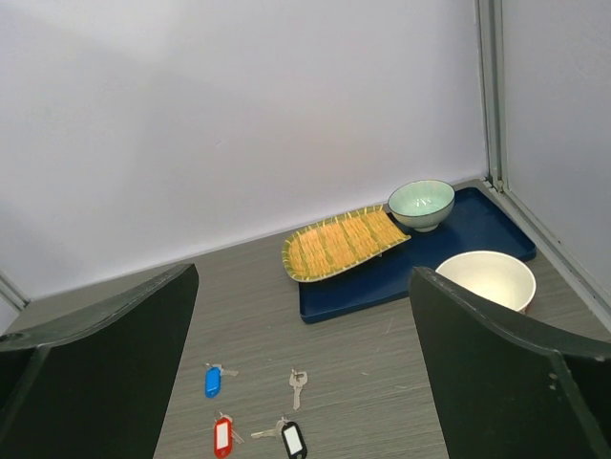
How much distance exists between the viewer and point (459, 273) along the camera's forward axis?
0.490 metres

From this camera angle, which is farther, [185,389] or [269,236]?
[269,236]

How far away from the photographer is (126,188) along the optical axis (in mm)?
796

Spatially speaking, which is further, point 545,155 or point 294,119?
point 294,119

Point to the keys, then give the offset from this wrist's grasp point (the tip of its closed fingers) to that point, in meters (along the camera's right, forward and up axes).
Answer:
(222,437), offset (-0.101, 0.309, -0.239)

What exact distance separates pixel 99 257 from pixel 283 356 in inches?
23.52

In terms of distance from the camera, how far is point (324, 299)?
1.952ft

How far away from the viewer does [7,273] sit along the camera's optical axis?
3.036 ft

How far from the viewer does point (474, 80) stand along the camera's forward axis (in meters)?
0.675

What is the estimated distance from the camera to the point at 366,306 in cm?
55.4

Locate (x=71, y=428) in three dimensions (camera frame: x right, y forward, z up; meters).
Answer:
(-0.047, 0.073, -0.040)

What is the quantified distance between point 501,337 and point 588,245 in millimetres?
528

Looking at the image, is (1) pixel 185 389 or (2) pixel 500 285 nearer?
(2) pixel 500 285

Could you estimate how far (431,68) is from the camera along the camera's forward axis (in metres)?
0.665

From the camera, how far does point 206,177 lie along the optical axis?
78.1cm

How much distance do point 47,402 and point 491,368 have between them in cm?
9.0

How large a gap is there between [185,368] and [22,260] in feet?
2.037

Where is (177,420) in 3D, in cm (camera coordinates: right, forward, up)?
(-17.7, 50.4, -26.0)
